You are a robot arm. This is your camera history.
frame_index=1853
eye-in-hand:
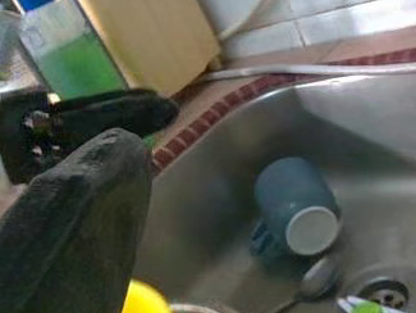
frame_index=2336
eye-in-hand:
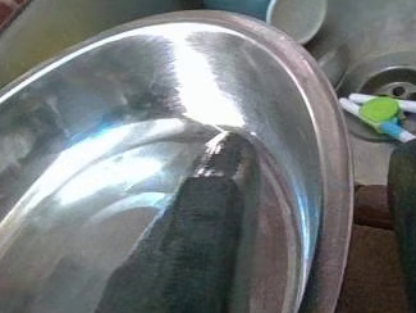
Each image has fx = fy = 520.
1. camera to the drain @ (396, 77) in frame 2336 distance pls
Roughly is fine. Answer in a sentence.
The depth is 36 centimetres.
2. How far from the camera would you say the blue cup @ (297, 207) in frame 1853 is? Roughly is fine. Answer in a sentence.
It's about 51 centimetres away.
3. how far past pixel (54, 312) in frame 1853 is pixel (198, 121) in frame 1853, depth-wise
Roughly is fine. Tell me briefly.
About 52 centimetres further away.
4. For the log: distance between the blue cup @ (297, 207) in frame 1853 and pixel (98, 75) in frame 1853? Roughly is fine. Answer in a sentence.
My estimate is 24 centimetres.
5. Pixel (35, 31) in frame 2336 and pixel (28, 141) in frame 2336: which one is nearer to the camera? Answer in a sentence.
Pixel (28, 141) in frame 2336 is the nearer one.
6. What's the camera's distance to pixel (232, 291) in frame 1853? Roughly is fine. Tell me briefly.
55 centimetres from the camera.
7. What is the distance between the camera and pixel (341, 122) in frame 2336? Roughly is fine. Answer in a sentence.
The depth is 11 centimetres.
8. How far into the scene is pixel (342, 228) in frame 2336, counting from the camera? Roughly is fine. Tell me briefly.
Somewhere near 9 centimetres.
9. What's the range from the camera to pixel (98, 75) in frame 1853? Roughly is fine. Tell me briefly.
About 53 centimetres from the camera.
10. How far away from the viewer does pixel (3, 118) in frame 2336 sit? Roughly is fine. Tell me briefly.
Somewhere near 19 centimetres.
